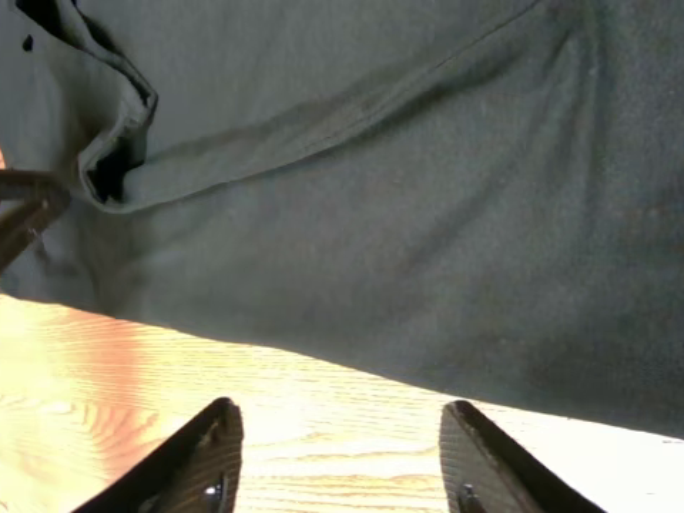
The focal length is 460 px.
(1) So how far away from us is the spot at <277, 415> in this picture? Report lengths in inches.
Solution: 10.5 in
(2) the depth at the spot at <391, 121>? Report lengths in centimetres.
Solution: 18.3 cm
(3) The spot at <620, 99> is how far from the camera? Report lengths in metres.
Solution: 0.135 m
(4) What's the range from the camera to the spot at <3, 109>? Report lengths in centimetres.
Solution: 43.1 cm
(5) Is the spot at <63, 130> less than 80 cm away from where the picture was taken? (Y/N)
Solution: Y
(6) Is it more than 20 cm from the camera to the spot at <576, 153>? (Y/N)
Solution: N
